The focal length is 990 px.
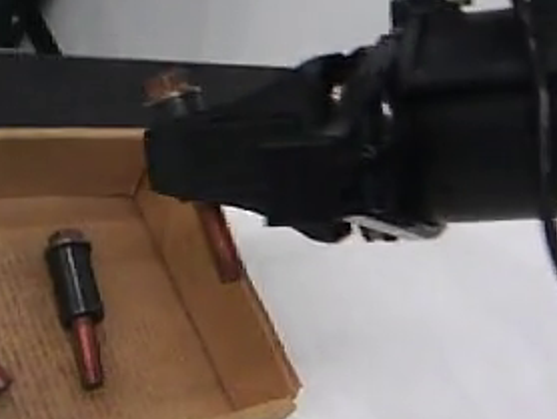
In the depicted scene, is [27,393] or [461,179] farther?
[27,393]

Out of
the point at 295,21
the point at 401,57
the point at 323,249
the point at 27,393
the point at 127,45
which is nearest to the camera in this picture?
the point at 401,57

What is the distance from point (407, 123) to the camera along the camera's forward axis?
28.4cm

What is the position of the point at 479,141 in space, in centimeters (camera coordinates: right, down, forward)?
(5.7, -1.9, 27.6)

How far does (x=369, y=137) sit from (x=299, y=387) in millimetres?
169

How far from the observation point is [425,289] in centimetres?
56.5

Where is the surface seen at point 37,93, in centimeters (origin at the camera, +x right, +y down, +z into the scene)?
(-12.2, -5.9, 50.8)

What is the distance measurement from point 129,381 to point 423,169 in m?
0.194

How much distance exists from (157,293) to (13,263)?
67mm

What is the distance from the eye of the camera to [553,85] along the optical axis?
266 mm

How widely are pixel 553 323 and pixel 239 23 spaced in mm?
678

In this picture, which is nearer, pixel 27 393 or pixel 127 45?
pixel 27 393

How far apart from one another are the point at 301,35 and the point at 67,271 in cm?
71.4

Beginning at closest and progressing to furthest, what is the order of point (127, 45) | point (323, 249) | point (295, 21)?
point (323, 249), point (295, 21), point (127, 45)

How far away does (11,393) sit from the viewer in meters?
0.393

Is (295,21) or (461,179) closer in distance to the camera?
(461,179)

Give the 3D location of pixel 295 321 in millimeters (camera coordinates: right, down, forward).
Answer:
(9, 57, 498)

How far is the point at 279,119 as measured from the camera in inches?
11.78

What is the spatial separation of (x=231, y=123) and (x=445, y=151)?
6.9 cm

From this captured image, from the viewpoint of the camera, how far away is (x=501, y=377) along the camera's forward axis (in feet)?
1.799

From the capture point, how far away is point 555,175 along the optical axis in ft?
0.896

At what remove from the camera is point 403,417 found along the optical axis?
0.492 metres

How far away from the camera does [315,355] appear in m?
0.489
